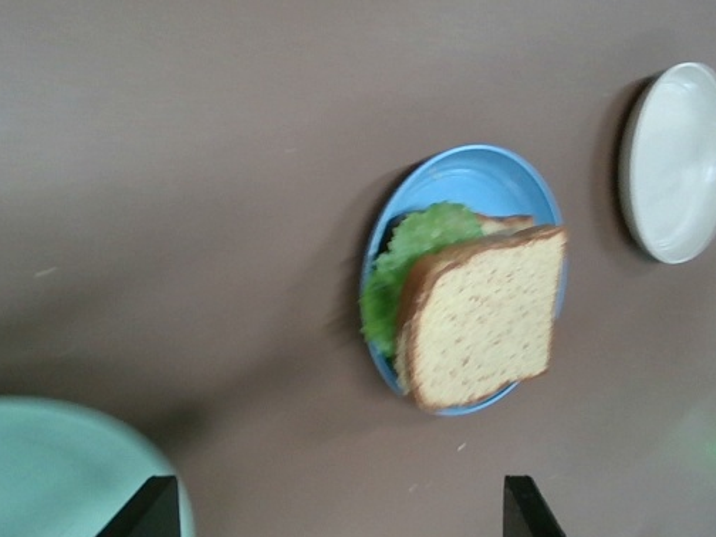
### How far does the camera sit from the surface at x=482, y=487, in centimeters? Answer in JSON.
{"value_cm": 47.5}

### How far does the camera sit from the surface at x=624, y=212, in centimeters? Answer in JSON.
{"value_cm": 52.3}

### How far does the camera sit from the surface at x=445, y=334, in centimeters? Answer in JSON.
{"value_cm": 33.8}

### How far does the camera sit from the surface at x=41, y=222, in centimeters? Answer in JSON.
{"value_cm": 27.3}

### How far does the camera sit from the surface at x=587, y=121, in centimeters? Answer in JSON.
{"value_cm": 49.4}

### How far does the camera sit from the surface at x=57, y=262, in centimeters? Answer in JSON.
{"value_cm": 27.8}

